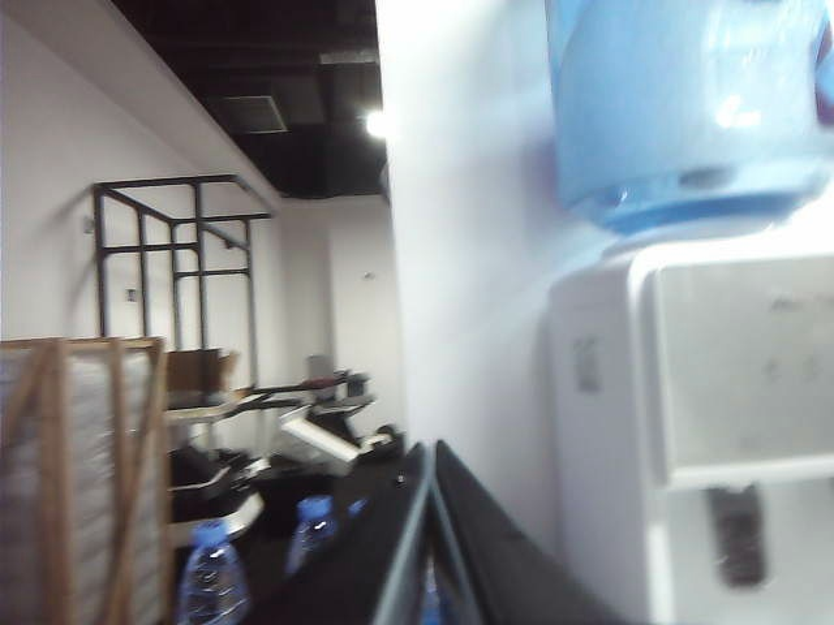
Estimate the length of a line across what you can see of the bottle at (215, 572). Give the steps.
True size ≈ 5.2 cm
Opposite edges: (184, 572), (241, 572)
Size in pixels = 241 − 184 = 57 px
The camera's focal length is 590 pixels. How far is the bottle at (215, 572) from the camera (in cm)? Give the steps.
Distance from the camera = focal length × true size / size in pixels = 590 × 5.2 / 57 = 53.8 cm
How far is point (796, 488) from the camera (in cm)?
45.8
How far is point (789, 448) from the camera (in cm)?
42.2
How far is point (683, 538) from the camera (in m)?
0.461
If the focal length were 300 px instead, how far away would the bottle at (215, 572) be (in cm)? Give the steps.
Distance from the camera = focal length × true size / size in pixels = 300 × 5.2 / 57 = 27.4 cm
